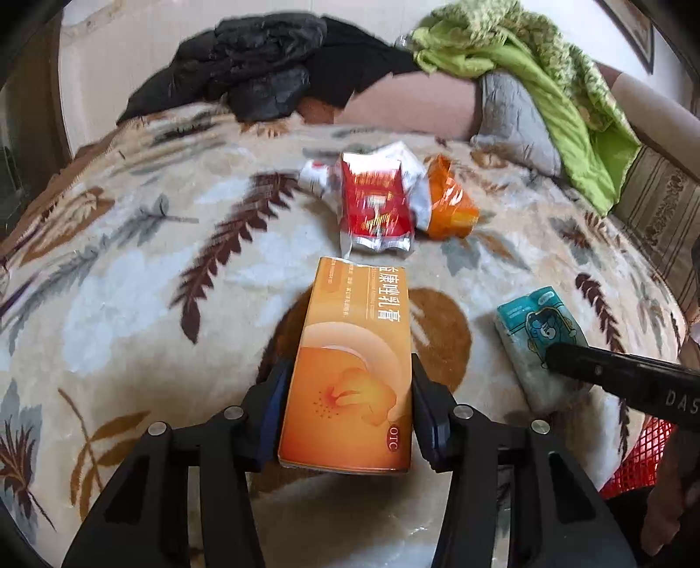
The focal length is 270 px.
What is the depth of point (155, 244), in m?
0.177
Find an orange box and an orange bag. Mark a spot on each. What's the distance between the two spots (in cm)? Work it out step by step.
Orange box: at (348, 403), depth ≈ 9.1 cm
Orange bag: at (455, 213), depth ≈ 21.1 cm
Offset across the image ≈ 14.1 cm
Depth offset = 21.1 − 9.1 = 12.0 cm
Distance = √(offset across the image² + depth offset²) = √(14.1² + 12.0²) = 18.5 cm
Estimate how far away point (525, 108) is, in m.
0.457
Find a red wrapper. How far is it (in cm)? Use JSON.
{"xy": [375, 221], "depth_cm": 20.0}
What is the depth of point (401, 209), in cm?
20.7
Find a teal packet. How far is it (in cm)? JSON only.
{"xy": [533, 322], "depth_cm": 14.1}
